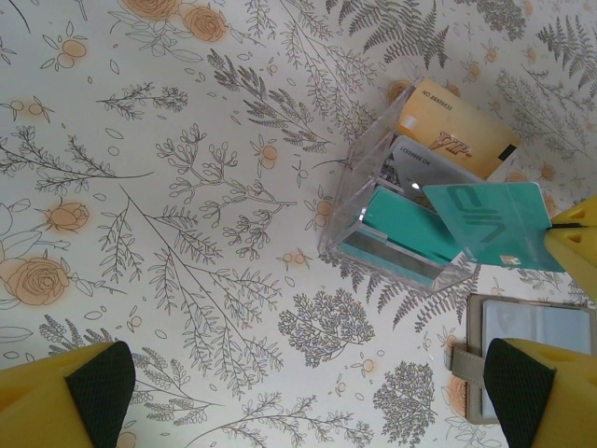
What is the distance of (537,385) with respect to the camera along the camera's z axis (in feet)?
0.242

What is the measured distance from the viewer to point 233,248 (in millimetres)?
245

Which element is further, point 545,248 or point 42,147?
point 42,147

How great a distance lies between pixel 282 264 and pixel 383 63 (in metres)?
0.199

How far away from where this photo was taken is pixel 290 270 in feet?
0.847

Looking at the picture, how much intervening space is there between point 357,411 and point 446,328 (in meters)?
0.101

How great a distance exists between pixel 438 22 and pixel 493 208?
25.1 cm

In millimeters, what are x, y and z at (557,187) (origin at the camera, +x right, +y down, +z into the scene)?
(269, -39, 378)

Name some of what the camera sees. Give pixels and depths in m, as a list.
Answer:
- tray (354, 210): 0.240 m
- teal credit card (490, 222): 0.197 m

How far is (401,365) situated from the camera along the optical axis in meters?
0.280

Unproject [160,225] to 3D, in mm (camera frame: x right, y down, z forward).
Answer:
(-90, 1, 231)

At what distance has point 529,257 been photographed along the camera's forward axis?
8.08 inches

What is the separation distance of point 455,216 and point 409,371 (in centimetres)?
13.9

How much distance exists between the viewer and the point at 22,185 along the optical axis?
0.206 m

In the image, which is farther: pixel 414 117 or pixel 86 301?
pixel 414 117

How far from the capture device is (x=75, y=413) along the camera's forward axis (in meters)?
0.072

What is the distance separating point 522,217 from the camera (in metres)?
0.178

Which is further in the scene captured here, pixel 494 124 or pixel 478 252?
pixel 494 124
